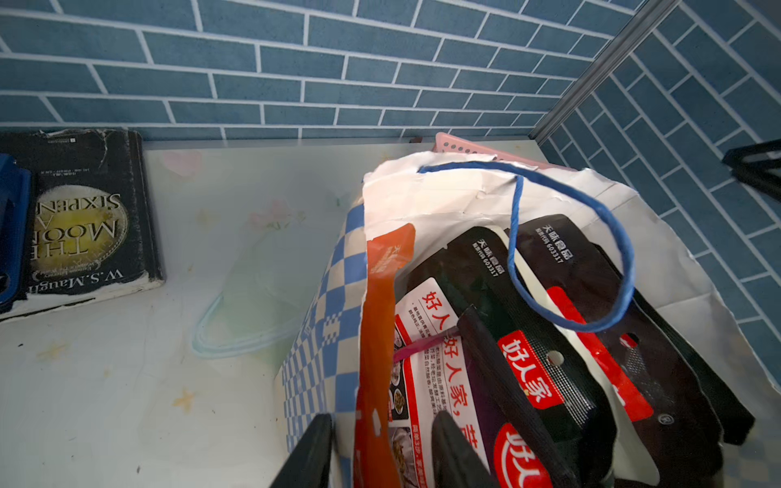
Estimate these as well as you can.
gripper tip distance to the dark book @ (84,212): 42.3 cm
